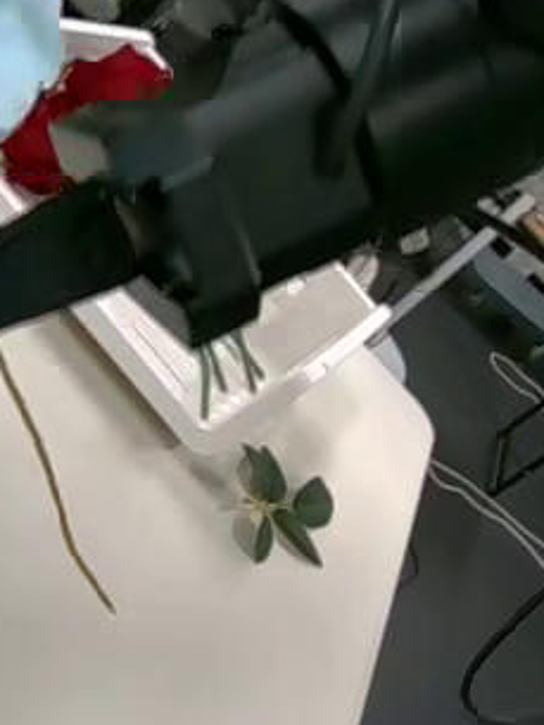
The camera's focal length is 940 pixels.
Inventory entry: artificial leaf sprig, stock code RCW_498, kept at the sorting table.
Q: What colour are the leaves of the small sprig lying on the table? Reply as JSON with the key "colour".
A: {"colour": "green"}
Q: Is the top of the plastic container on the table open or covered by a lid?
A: Open
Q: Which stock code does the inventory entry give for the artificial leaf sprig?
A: The stock code for the artificial leaf sprig is RCW_498.
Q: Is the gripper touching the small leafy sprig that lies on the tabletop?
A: No, it isn't touching it
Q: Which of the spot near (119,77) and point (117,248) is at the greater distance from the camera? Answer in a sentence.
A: For the spot near (119,77) versus point (117,248), the deeper object is the spot near (119,77).
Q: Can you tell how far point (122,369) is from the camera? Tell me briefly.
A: Point (122,369) sits 72.6 cm from the camera.
